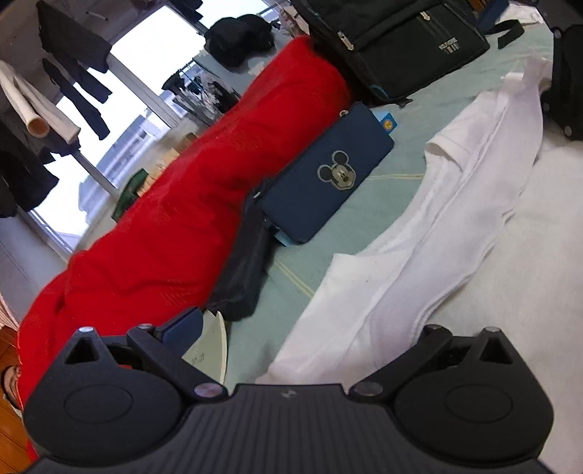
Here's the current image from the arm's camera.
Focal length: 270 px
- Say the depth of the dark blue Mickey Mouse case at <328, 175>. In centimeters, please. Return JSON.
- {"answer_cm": 32.0}
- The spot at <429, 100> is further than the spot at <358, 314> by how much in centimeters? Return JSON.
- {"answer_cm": 15.7}
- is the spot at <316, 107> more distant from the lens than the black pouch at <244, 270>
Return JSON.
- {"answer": true}
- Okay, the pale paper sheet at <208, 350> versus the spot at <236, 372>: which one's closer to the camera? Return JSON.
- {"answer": "spot at <236, 372>"}
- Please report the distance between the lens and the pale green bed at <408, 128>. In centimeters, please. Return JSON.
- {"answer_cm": 33.1}
